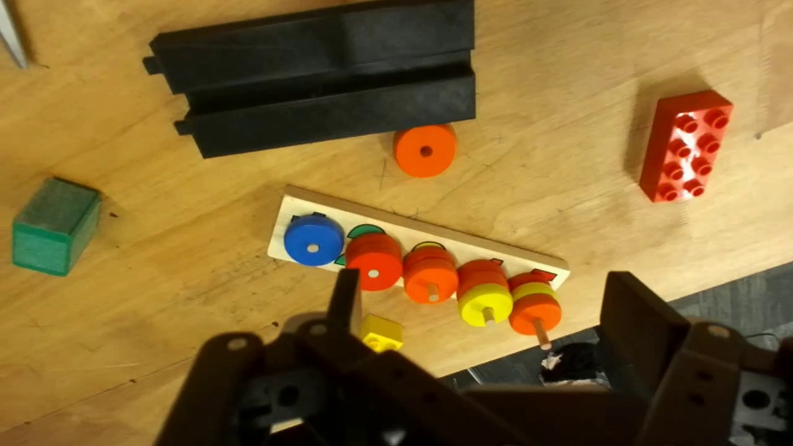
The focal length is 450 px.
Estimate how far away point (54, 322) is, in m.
0.346
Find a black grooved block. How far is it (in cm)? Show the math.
Location: (322, 69)
Edges: (184, 94), (470, 53)
Apparent size = √((470 - 184)² + (94 - 53)²) = 289 px
True size ≈ 14.9 cm
Distance from the camera = focal length · true size / apparent size = 450 · 14.9 / 289 = 23.2 cm
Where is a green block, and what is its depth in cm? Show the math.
Location: (56, 225)
Edges: (40, 272), (68, 180)
Apparent size = √((68 - 40)² + (272 - 180)²) = 96 px
True size ≈ 5.4 cm
Distance from the camera = focal length · true size / apparent size = 450 · 5.4 / 96 = 25.3 cm
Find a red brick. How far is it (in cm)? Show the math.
Location: (687, 148)
Edges: (672, 201), (698, 91)
Apparent size = √((698 - 672)² + (201 - 91)²) = 113 px
True size ≈ 6.6 cm
Distance from the camera = focal length · true size / apparent size = 450 · 6.6 / 113 = 26.3 cm
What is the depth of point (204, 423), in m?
0.083
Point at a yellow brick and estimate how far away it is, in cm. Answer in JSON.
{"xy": [381, 333], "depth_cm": 35.8}
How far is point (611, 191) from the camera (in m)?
0.305
